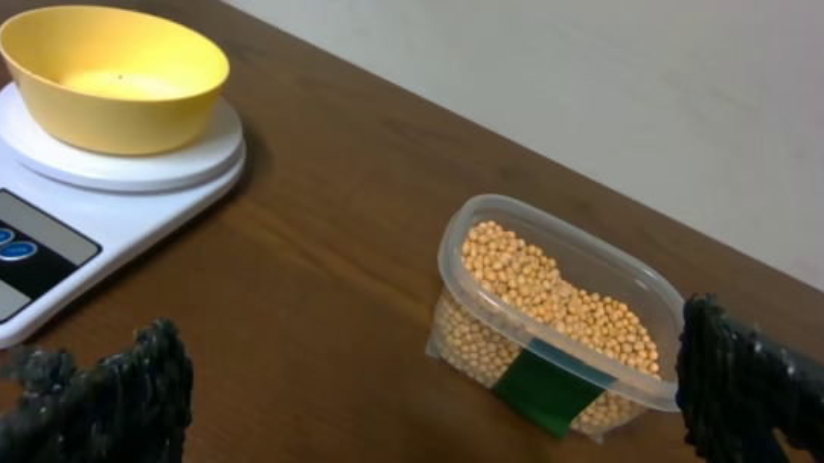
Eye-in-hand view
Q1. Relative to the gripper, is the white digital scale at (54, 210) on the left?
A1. yes

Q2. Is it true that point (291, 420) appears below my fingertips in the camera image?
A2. yes

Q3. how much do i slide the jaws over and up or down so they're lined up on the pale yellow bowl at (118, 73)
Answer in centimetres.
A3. 21.0 to the left, then 0.1 up

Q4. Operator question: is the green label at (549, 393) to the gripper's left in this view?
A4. no

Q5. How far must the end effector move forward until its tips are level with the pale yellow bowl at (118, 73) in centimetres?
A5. 26.6

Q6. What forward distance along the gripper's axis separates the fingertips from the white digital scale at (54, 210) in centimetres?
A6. 15.9

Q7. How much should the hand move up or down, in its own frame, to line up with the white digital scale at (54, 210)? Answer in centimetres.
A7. 4.9 down

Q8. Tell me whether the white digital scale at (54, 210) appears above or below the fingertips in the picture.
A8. above

